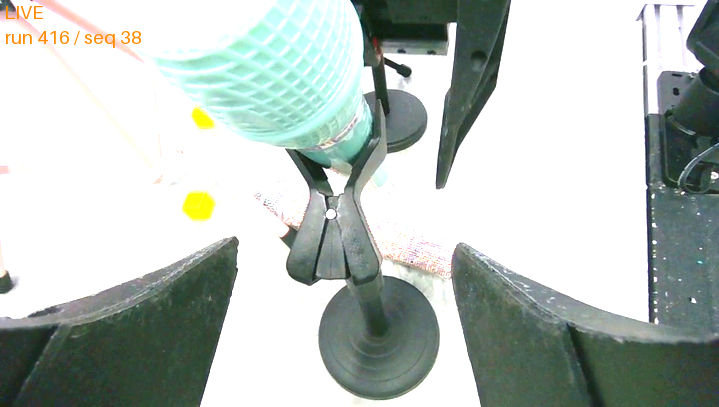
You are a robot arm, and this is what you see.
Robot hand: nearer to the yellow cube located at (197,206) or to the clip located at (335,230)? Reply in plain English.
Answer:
I'd say the clip.
